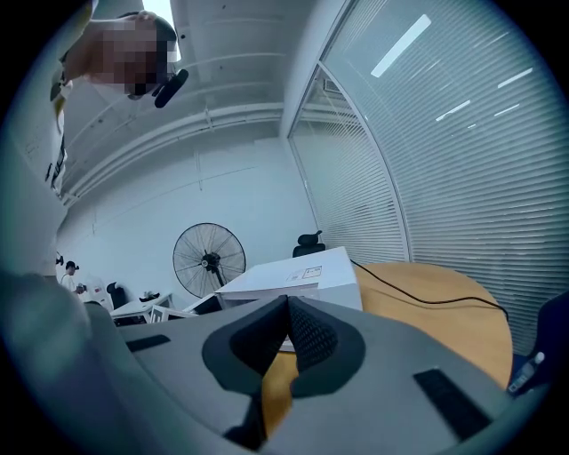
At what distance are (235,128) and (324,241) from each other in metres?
2.486

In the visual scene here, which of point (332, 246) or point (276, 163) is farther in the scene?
point (276, 163)

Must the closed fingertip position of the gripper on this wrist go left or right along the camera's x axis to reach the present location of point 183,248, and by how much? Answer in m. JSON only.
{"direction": "left", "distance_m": 1.050}

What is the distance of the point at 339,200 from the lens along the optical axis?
1.260 metres

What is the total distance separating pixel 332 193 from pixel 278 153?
135.9 cm

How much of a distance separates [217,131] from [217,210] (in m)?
1.505

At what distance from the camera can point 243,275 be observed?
55.1 centimetres

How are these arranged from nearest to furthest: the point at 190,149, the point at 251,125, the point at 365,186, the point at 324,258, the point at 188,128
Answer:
the point at 324,258 < the point at 365,186 < the point at 188,128 < the point at 190,149 < the point at 251,125

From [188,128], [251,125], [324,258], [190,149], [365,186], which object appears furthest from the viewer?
[251,125]

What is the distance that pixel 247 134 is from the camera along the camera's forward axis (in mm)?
2061

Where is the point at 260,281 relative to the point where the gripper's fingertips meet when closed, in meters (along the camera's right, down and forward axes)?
(-0.072, 0.118, 0.302)

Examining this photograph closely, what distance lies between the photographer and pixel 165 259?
1.637 metres

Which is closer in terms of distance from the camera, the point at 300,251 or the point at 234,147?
the point at 300,251

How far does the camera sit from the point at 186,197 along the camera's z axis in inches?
69.70

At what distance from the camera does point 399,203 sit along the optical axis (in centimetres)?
66.4

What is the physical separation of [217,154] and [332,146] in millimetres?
1842

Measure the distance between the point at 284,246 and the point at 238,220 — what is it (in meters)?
0.784

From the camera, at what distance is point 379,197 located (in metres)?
0.809

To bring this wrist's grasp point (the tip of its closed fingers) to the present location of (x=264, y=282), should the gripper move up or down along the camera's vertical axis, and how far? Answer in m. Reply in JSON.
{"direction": "down", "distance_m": 0.114}

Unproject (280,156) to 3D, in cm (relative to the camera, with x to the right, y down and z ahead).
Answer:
(-8.5, -121.3, 211.1)

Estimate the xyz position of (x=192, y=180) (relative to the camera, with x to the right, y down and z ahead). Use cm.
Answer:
(-147.6, -75.2, 180.7)

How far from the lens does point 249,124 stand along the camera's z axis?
208.9 centimetres

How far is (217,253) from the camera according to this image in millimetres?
1375

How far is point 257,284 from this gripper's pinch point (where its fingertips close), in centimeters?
31.3

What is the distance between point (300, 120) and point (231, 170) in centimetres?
125.2

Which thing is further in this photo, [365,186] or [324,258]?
[365,186]

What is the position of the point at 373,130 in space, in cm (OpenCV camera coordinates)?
(57.5, -63.9, 65.9)
